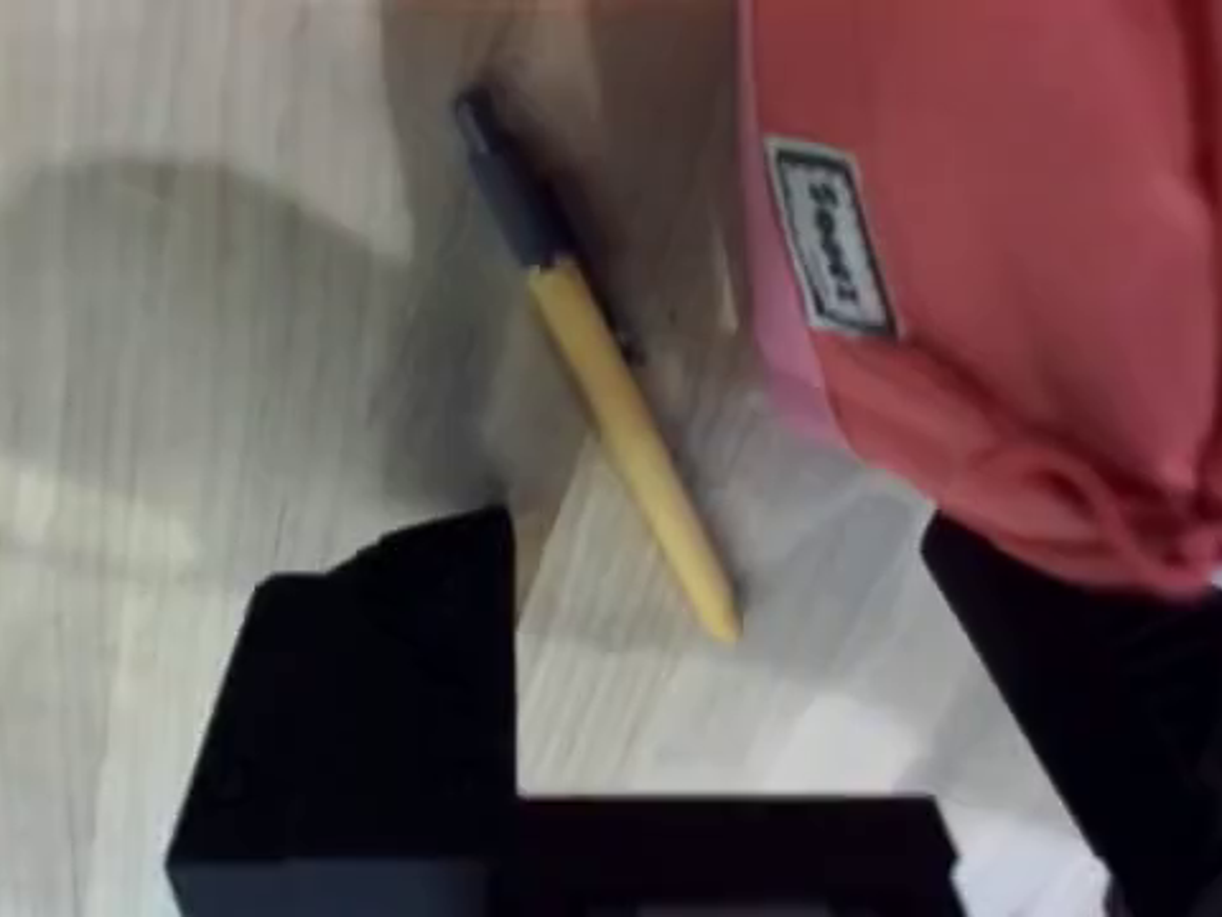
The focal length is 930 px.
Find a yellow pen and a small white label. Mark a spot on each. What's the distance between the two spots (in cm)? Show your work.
Yellow pen: at (523, 202), depth ≈ 16.8 cm
Small white label: at (815, 169), depth ≈ 14.2 cm
Gap in the image plane ≈ 4.5 cm
Depth gap = 16.8 − 14.2 = 2.6 cm
Total distance = √(gap in the image plane² + depth gap²) = √(4.5² + 2.6²) = 5.2 cm
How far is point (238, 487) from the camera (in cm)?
19.6
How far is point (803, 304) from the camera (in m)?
0.167
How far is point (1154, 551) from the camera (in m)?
0.144
